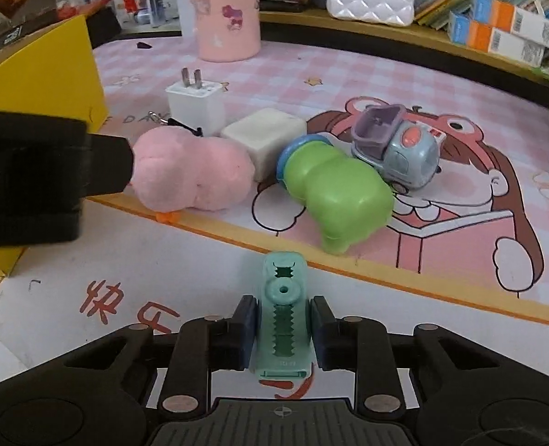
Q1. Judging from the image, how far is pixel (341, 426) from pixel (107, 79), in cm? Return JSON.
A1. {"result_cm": 49.8}

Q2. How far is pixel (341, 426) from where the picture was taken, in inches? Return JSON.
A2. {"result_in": 2.0}

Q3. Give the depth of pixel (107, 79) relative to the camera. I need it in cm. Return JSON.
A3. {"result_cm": 41.4}

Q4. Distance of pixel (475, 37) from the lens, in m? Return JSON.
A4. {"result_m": 0.368}

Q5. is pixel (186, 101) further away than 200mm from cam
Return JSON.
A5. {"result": true}

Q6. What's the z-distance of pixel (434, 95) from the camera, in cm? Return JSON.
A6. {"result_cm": 34.4}

